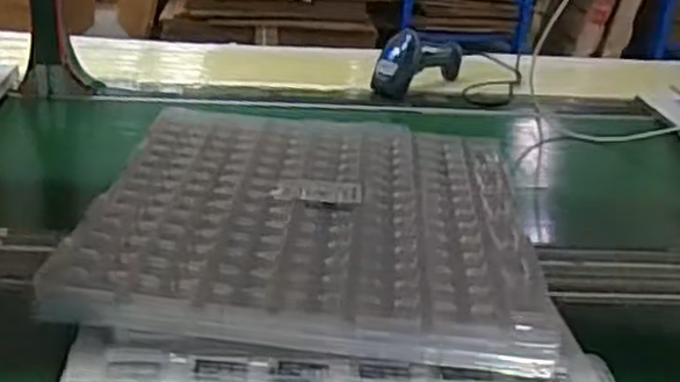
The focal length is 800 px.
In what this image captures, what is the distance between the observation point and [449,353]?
1.932 feet

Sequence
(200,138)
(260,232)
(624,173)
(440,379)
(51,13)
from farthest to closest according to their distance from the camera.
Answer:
(624,173), (51,13), (200,138), (260,232), (440,379)

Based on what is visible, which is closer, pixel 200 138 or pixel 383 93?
pixel 200 138

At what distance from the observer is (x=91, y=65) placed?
1232 millimetres

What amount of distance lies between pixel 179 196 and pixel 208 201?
2.8cm

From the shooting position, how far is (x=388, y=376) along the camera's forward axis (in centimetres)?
58.2

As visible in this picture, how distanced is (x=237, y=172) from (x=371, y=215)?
0.153m

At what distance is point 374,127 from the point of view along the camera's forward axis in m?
0.966

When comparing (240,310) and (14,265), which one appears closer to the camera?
(240,310)

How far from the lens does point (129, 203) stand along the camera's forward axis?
2.339 ft

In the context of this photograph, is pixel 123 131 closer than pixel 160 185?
No

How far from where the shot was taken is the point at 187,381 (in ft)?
1.842

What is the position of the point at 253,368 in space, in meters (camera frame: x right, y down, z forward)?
(-0.063, 0.128, 0.576)

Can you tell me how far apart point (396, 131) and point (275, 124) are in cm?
14.3

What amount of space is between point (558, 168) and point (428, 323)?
71.9 centimetres

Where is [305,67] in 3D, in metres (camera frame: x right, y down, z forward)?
(-0.063, -0.223, 1.440)

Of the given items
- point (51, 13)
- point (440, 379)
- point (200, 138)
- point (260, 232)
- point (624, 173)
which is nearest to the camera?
point (440, 379)

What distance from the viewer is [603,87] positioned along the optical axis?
1321 millimetres

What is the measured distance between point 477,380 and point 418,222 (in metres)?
0.178

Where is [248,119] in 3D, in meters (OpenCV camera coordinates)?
(-0.108, -0.085, 0.940)

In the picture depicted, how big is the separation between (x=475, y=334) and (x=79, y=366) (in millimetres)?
285

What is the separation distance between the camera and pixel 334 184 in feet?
2.569

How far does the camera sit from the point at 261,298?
610mm
